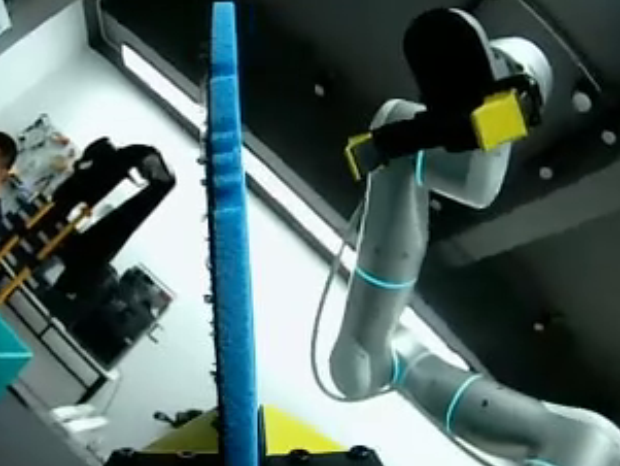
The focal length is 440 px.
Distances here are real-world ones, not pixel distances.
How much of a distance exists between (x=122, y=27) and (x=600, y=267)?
4285mm

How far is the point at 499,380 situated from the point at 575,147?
2253mm

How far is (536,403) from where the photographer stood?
0.501 meters

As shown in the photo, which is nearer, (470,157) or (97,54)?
(470,157)

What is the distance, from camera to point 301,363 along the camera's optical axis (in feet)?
10.786

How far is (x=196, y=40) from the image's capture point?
11.159 ft

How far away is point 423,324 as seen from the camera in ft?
11.019

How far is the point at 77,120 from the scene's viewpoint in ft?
10.616

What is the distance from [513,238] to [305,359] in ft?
5.899

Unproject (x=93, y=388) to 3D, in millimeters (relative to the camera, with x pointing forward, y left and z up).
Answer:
(2643, 1490, -1104)

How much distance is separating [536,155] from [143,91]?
3.195m

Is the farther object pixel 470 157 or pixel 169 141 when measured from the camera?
pixel 169 141

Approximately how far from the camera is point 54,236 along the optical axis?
92.27 inches

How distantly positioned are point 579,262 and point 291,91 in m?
2.690

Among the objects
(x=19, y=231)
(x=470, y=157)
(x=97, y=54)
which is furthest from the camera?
(x=97, y=54)

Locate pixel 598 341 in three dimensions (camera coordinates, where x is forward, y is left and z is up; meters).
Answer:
(3.103, -2.551, -0.899)

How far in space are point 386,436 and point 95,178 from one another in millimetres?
2974

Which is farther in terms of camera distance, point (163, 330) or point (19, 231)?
point (163, 330)

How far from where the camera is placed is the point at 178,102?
3192 mm

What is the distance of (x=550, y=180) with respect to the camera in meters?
2.229

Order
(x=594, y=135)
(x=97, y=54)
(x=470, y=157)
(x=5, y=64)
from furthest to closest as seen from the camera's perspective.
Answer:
(x=97, y=54) → (x=5, y=64) → (x=594, y=135) → (x=470, y=157)

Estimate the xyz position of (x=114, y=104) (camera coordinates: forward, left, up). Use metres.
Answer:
(3.409, 1.678, 1.145)

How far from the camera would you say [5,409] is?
60.2cm
